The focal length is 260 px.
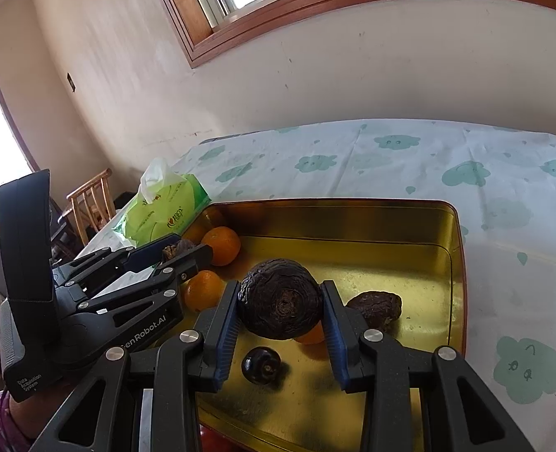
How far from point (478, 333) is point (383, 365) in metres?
0.119

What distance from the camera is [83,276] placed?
0.467 ft

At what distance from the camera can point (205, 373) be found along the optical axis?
66 millimetres

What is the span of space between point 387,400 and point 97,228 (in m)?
1.439

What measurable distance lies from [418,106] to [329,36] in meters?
0.239

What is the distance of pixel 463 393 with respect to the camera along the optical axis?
0.159ft

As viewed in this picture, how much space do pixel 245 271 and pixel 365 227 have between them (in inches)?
4.71

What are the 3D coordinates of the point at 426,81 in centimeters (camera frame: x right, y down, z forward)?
(29.0, -28.2, 37.6)

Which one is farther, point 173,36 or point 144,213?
point 173,36

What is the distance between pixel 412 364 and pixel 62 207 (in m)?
2.976

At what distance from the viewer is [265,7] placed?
0.425 metres

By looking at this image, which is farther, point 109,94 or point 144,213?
point 109,94

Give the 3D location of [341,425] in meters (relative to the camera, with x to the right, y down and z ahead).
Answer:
(0.038, 0.120, 0.115)

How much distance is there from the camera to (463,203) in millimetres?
199

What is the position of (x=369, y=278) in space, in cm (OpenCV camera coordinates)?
(7.1, 4.1, 18.7)

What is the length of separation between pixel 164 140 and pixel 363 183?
1.174m

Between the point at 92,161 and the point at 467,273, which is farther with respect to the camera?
the point at 92,161

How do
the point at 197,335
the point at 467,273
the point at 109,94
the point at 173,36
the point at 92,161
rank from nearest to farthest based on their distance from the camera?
1. the point at 197,335
2. the point at 467,273
3. the point at 173,36
4. the point at 109,94
5. the point at 92,161

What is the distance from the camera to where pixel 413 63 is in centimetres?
36.5

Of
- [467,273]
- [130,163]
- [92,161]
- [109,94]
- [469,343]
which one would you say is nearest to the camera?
[469,343]

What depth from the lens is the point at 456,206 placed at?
0.659ft

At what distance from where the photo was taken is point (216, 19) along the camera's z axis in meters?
0.619

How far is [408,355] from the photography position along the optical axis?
0.231ft
